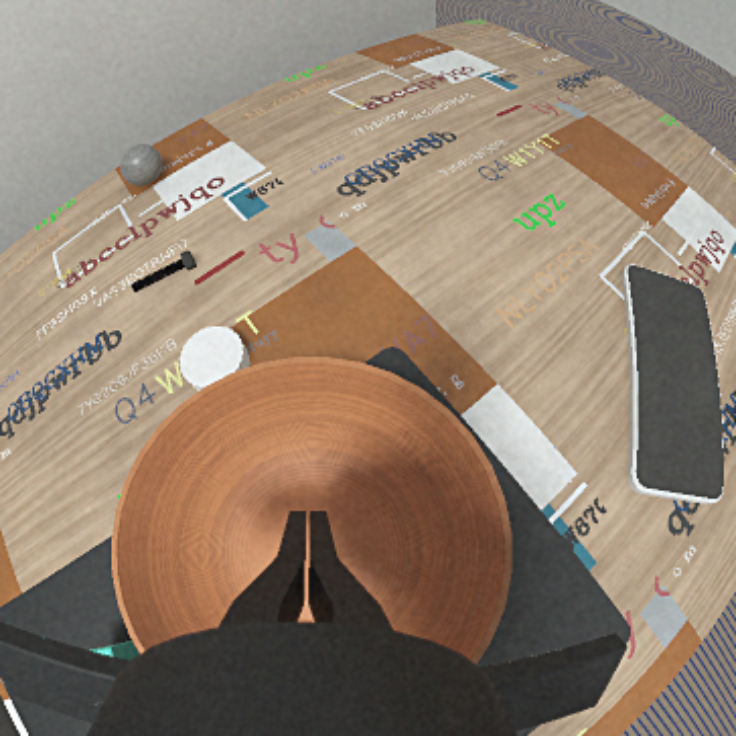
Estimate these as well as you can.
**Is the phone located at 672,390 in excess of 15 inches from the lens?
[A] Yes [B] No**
[B]

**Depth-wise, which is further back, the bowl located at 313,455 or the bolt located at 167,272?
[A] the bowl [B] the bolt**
[B]

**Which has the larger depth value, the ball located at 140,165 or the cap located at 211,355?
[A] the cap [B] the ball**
[B]

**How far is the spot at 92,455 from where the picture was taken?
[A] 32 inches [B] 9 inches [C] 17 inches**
[B]

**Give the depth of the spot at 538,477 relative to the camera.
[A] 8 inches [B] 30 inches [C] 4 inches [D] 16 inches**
[A]

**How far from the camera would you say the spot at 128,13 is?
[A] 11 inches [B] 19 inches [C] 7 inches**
[A]

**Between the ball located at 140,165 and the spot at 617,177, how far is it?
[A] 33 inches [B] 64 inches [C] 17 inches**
[C]

